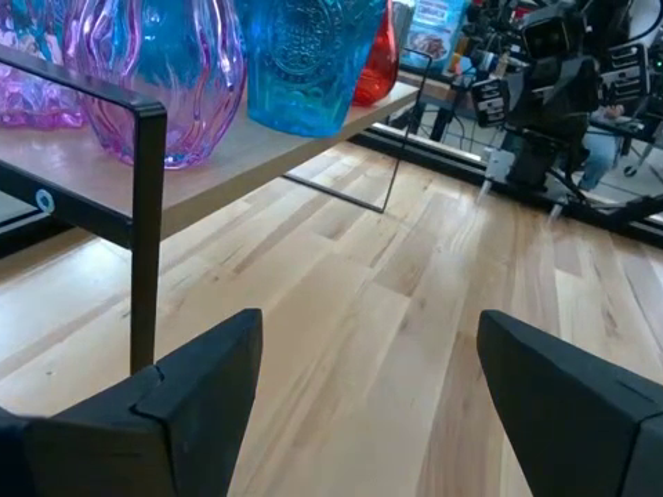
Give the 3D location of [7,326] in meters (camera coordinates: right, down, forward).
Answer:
(-0.196, 0.047, 0.270)

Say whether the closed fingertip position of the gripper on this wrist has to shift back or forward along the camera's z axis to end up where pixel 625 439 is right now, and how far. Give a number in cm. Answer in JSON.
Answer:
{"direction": "back", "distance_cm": 4.9}

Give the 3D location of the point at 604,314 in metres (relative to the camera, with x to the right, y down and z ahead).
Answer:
(0.273, 0.066, 0.441)

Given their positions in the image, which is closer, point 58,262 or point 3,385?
point 3,385

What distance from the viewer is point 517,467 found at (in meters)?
0.262

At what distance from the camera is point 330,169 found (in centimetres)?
62.4

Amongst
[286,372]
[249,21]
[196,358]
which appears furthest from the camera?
[286,372]

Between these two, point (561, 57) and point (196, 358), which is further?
point (561, 57)

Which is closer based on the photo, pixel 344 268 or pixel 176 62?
pixel 176 62

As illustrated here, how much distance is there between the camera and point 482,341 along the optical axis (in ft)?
0.340

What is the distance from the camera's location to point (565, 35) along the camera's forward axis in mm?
496

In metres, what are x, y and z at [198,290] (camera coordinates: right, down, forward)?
(-0.101, 0.032, 0.339)

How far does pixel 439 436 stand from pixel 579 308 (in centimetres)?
25.4

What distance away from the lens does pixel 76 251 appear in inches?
13.65

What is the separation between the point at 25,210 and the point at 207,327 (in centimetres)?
18.8

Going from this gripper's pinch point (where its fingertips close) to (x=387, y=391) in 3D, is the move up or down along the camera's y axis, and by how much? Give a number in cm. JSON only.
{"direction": "down", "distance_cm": 7.4}

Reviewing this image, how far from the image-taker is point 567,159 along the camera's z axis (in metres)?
0.658

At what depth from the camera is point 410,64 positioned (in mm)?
1848

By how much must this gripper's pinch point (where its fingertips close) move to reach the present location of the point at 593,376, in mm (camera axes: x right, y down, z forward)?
(31, 0, -39)

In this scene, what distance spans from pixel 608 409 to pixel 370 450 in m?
0.209

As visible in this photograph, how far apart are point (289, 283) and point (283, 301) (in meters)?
0.025

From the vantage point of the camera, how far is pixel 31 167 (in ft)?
0.464

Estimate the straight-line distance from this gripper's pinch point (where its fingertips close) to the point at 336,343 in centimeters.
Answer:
21.8

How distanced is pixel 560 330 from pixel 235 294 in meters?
0.288

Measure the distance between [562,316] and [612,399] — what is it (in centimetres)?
40.1

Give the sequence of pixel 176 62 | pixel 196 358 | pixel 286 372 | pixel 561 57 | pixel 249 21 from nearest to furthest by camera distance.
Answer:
1. pixel 196 358
2. pixel 176 62
3. pixel 249 21
4. pixel 286 372
5. pixel 561 57

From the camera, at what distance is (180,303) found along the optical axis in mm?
322
